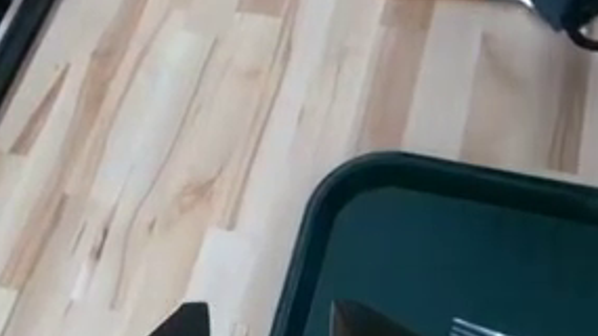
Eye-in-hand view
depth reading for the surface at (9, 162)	57.6 cm
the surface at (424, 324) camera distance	49.6 cm
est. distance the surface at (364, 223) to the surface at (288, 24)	21.1 cm
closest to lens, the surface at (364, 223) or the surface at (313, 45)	The surface at (364, 223)
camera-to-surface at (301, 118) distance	58.7 cm
